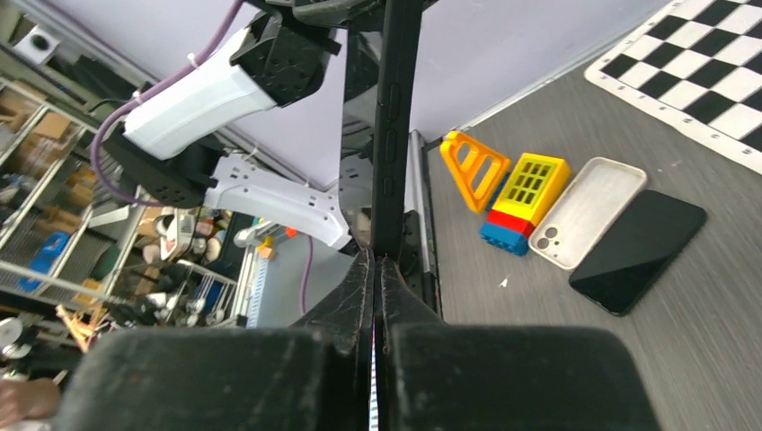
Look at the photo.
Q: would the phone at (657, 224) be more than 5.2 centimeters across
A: Yes.
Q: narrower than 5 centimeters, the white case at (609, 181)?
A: No.
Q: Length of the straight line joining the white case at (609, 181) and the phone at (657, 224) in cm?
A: 8.3 centimeters.
